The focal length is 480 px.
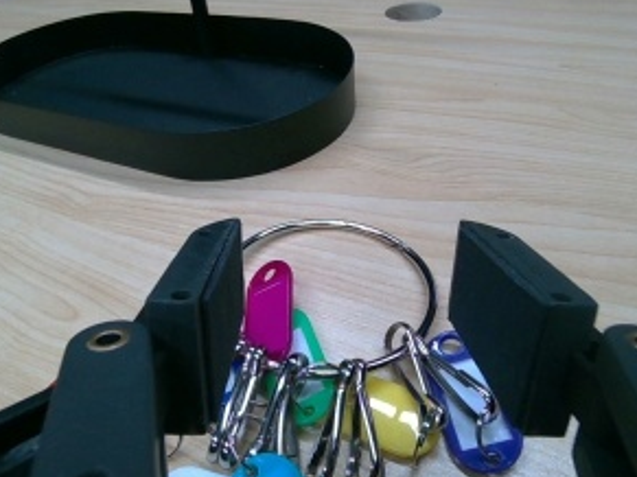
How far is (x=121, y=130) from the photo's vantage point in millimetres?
252

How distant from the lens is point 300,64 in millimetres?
348

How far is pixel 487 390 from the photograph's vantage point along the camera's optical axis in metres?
0.140

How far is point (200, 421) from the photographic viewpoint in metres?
0.077

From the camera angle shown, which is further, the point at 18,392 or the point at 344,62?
the point at 344,62

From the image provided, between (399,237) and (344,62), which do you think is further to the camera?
(344,62)

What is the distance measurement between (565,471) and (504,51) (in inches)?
11.83

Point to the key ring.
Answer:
(340, 296)

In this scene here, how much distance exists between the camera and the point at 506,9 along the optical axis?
0.409m

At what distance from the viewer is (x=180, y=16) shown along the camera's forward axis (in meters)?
0.378

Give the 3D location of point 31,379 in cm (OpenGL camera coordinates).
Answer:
(-10.6, -5.2, -17.2)

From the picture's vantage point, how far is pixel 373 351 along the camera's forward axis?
170mm

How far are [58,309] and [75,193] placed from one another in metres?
0.086

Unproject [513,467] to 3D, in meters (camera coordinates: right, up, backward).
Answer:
(0.056, -0.066, -0.138)

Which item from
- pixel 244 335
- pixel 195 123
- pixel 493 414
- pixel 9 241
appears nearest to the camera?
pixel 493 414

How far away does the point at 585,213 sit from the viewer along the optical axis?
21.4 cm

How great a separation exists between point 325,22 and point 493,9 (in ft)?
0.478

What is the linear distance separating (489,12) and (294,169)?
0.886 ft
